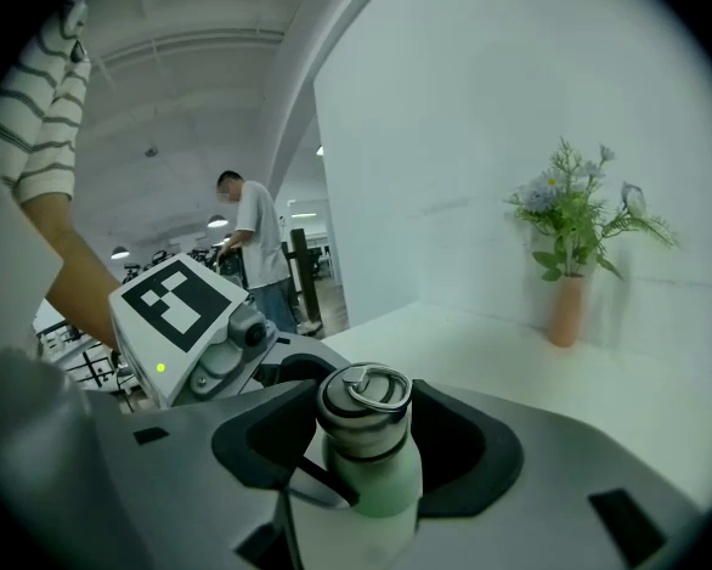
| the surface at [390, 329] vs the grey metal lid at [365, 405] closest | grey metal lid at [365, 405] |
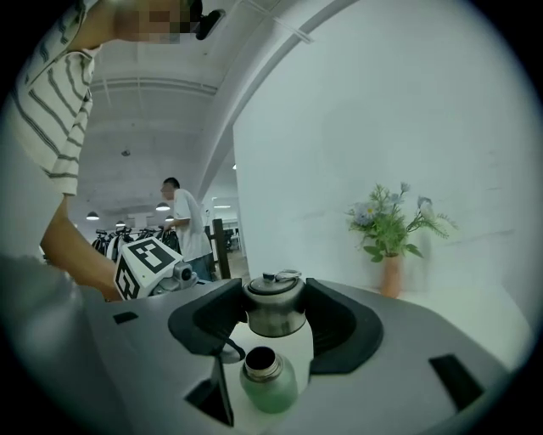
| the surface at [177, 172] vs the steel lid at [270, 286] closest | steel lid at [270, 286] |
